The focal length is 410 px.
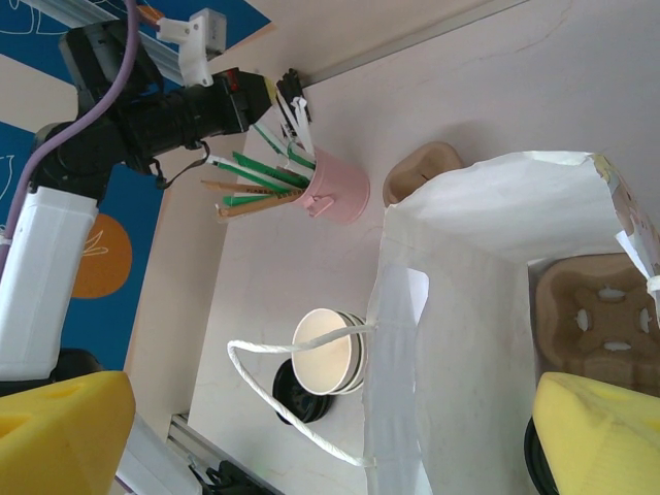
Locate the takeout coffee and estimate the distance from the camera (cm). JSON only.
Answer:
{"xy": [529, 463], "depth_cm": 28.6}

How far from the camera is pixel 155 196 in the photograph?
32.75 inches

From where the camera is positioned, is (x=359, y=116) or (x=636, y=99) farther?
(x=359, y=116)

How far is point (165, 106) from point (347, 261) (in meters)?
0.33

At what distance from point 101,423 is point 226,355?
737 millimetres

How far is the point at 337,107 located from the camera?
2.350ft

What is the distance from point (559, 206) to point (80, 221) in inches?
15.25

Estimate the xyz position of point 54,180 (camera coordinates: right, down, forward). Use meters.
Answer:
(-0.239, -0.058, 0.350)

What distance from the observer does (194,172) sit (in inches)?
35.11

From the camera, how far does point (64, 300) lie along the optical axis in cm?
37.9

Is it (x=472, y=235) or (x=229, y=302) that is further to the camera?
(x=229, y=302)

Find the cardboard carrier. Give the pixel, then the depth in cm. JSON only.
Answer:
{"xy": [598, 310], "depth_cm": 37.7}

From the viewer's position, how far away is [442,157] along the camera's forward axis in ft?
1.58

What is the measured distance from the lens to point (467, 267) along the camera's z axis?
0.31m

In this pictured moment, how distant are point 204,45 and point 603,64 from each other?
0.42 m

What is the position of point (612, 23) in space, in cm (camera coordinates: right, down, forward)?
(30.3, -24.0, 42.9)

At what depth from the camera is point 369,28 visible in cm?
66.1

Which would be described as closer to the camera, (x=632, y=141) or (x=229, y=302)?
(x=632, y=141)

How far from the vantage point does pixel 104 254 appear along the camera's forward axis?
2.507 ft
